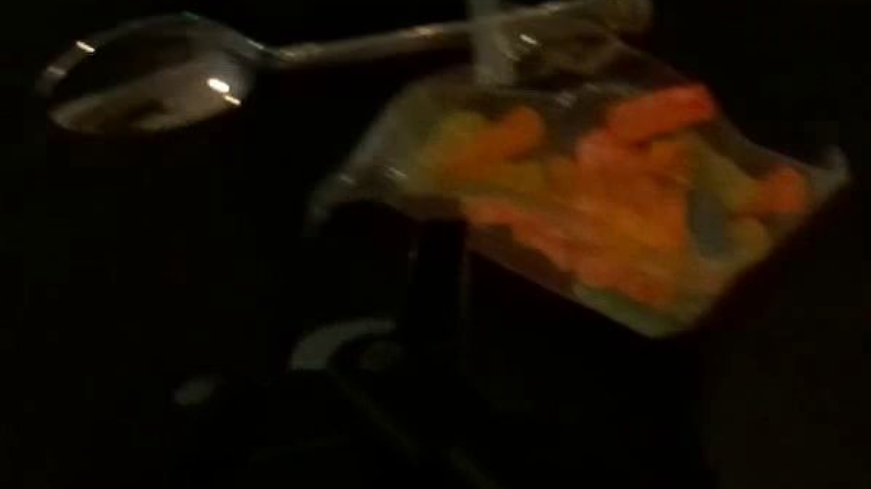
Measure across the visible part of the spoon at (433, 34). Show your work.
Actual size ≈ 16.1 cm
Edge pixels: (37, 91), (651, 3)
Apparent size = √((651 − 37)² + (91 − 3)²) = 620 px
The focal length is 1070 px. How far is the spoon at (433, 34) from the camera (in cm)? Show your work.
Distance from the camera = focal length × actual size / apparent size = 1070 × 16.1 / 620 = 27.8 cm
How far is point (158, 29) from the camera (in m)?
0.278
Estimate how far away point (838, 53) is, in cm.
28.7
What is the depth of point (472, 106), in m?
0.287
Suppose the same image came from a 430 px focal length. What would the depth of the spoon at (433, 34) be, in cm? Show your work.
Distance from the camera = focal length × actual size / apparent size = 430 × 16.1 / 620 = 11.2 cm
